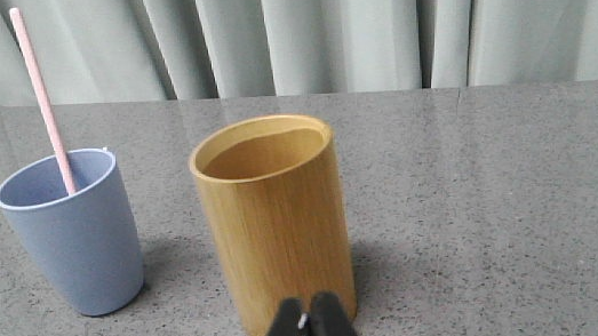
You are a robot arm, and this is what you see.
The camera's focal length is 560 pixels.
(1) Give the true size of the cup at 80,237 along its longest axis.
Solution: Tip to tip, the cup at 80,237 measures about 119 mm.
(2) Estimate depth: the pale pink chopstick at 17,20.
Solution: In this image, the depth of the pale pink chopstick at 17,20 is roughly 392 mm.
